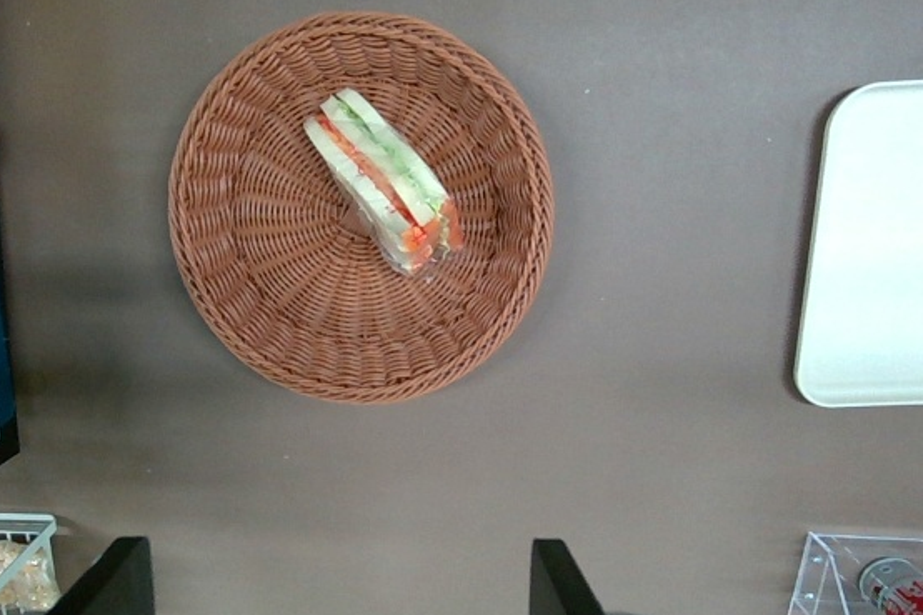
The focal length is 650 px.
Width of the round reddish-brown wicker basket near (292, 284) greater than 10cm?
yes
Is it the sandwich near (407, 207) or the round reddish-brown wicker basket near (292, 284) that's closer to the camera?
The sandwich.
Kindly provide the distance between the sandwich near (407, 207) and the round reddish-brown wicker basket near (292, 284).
They're about 0.165m apart.
